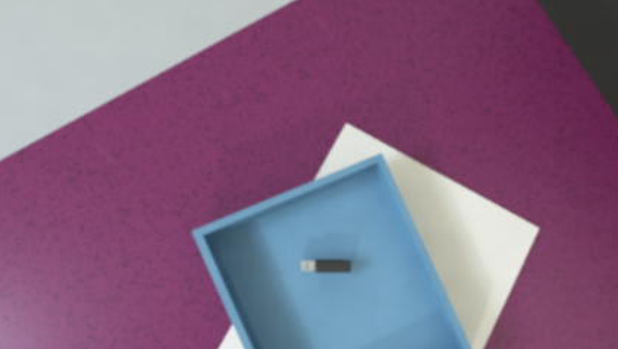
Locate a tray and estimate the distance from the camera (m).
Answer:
(336, 317), 0.422 m

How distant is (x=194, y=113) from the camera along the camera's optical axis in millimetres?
472

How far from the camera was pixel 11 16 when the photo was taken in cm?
120.5

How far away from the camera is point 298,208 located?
443 millimetres

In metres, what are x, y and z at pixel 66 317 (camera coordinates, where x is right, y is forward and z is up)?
(-0.187, 0.443, -0.118)

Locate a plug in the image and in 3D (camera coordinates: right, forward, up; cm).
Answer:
(326, 266), at (1.7, 41.8, -7.8)

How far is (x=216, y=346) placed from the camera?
0.429 m

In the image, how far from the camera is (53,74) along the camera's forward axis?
3.855ft

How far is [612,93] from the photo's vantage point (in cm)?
68.7

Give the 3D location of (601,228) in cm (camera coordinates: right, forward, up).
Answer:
(28.2, 42.4, -5.0)

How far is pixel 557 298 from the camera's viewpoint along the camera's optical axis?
0.414 metres

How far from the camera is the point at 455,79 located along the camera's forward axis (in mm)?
464
